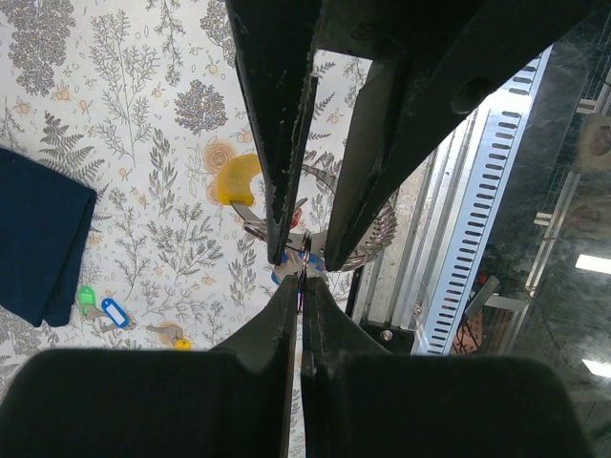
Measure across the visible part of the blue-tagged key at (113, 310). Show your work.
Actual size ≈ 4.8 cm
Edge pixels: (103, 299), (126, 325)
Size in the image = √((126 − 103)² + (325 − 299)²) = 35 px
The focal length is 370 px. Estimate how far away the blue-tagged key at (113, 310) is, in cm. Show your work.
Distance from the camera = focal length × actual size ÷ size in the image = 370 × 4.8 ÷ 35 = 50.7 cm
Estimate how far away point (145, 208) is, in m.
0.466
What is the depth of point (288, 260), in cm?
14.8
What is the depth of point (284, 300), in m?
0.109
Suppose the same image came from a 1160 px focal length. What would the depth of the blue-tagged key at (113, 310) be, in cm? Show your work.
Distance from the camera = focal length × actual size ÷ size in the image = 1160 × 4.8 ÷ 35 = 159.1 cm
